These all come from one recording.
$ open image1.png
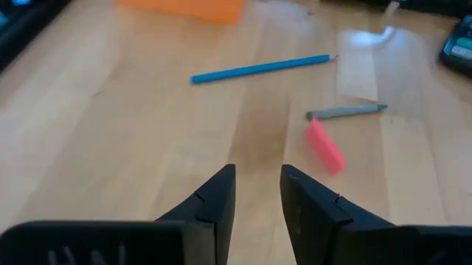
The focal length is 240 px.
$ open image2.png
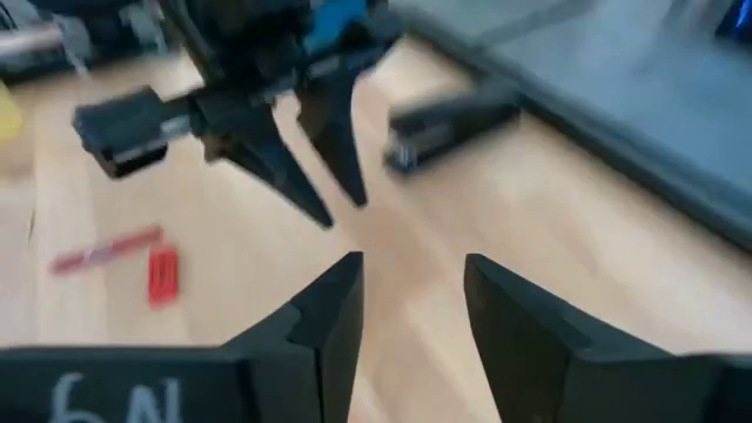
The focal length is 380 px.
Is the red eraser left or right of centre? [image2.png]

Left.

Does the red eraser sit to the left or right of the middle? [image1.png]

Right.

